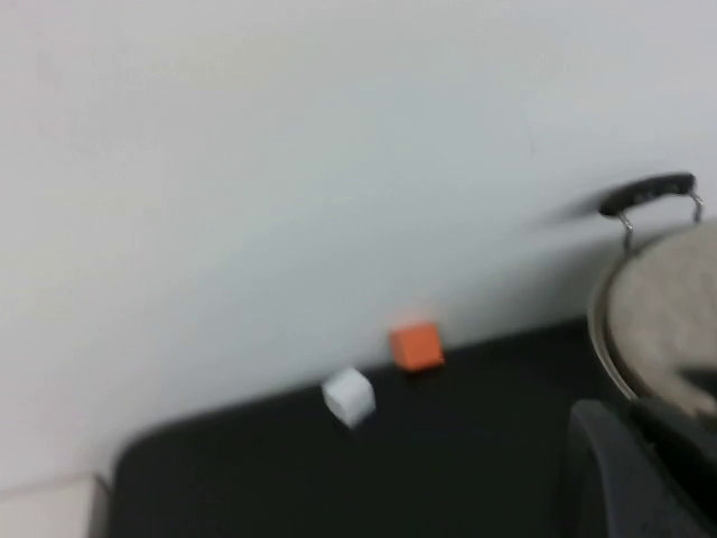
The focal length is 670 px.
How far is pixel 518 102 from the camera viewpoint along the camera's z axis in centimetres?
49.7

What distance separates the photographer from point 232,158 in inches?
18.47

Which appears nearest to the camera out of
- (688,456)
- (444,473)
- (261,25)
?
(688,456)

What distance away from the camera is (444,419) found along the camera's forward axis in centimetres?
60.5

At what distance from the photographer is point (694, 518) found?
0.247 feet

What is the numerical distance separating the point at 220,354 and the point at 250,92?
0.837ft

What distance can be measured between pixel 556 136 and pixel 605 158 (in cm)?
5.3

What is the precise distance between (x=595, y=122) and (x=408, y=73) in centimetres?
16.4

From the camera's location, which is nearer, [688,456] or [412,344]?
[688,456]

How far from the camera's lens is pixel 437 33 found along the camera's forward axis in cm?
43.8

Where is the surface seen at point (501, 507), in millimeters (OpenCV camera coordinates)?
(115, 180, 533)

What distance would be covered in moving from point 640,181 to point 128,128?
404 mm

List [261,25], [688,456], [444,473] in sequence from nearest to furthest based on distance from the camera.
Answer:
1. [688,456]
2. [261,25]
3. [444,473]

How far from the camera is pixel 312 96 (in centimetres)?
45.3

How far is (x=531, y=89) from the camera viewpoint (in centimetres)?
49.2

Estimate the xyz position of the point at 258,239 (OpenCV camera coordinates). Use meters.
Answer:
(-0.074, -0.030, 0.524)

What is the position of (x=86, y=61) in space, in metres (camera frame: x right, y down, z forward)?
(-0.153, -0.124, 0.392)

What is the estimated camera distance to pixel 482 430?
0.590 m

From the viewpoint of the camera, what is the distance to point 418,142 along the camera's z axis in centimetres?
49.9

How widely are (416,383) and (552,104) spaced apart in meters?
0.279

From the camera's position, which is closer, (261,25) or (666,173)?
(261,25)

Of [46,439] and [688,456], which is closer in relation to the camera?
[688,456]
